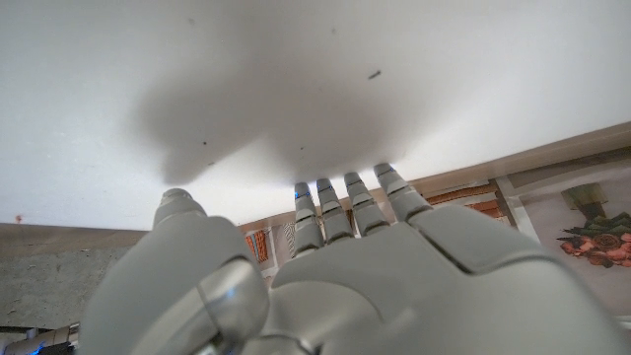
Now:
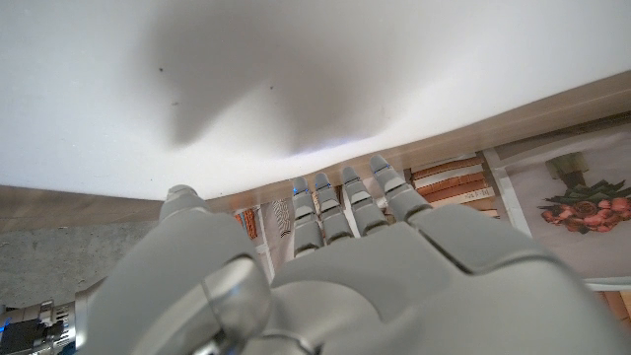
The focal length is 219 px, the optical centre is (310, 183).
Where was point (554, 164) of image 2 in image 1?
[570, 194]
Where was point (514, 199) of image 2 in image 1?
[530, 229]
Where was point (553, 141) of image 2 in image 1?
[568, 171]
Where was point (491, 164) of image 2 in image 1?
[505, 192]
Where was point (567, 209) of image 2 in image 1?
[588, 241]
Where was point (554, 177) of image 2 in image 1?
[572, 207]
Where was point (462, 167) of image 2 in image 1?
[475, 194]
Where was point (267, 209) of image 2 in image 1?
[278, 231]
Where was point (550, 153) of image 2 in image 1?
[566, 183]
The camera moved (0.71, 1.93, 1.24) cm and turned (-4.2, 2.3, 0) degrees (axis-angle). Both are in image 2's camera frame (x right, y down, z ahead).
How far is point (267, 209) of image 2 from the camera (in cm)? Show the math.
Same point in image 1: (278, 231)
Lens distortion: small
Without the rotation = (278, 231) rotated by (4.2, -2.3, 0) degrees = (269, 215)
Shift in y = 215 - 209 = 6 px, too small to triangulate
Depth ≈ 83.8 cm
